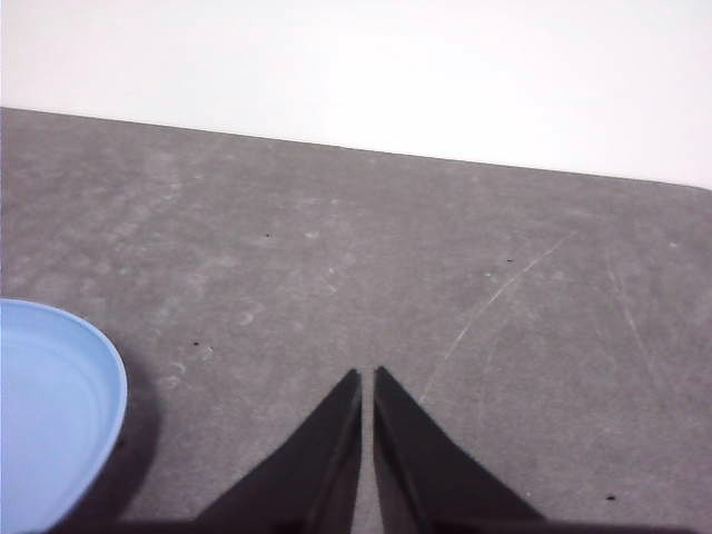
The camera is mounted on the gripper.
From the fingertips, how would one move along the gripper's axes to arrive at the blue plate located at (50, 412)? left by 16.5 centimetres, down by 9.4 centimetres, forward by 11.3 centimetres
